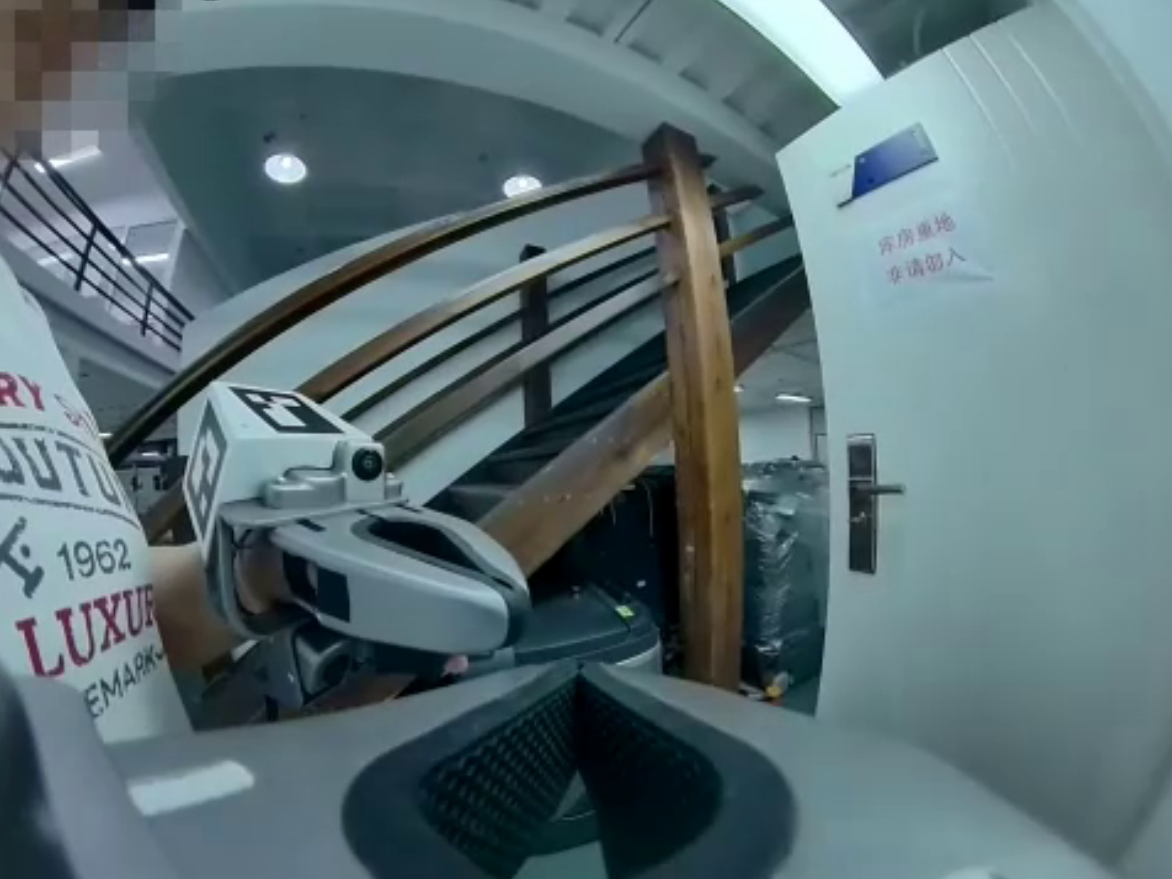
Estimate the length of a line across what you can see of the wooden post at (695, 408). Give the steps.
Real size ≈ 20.3 cm
Opposite edges: (674, 410), (735, 405)
Size in pixels = √((735 − 674)² + (410 − 405)²) = 61 px
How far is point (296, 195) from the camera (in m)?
1.493
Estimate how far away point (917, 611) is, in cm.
69.3
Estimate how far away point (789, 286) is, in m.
1.674
